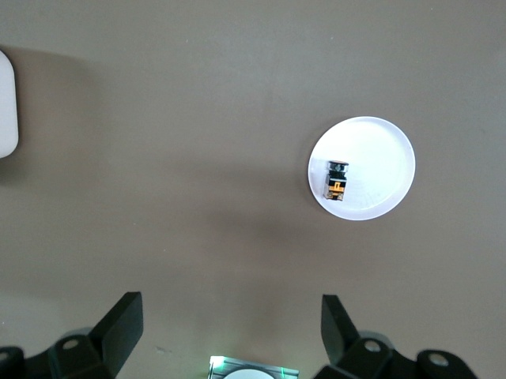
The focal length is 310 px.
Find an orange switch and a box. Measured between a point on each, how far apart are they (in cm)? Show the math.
Orange switch: at (337, 178), depth ≈ 52.4 cm
Box: at (7, 103), depth ≈ 53.3 cm
Offset in the image plane ≈ 59.3 cm
Depth offset = 53.3 - 52.4 = 0.9 cm
Total distance = sqrt(offset in the image plane^2 + depth offset^2) = sqrt(59.3^2 + 0.9^2) = 59.3 cm
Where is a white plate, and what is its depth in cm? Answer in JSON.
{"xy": [362, 167], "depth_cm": 54.7}
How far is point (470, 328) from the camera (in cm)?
62.1
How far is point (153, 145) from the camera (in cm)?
56.2
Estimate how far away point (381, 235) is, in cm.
58.2
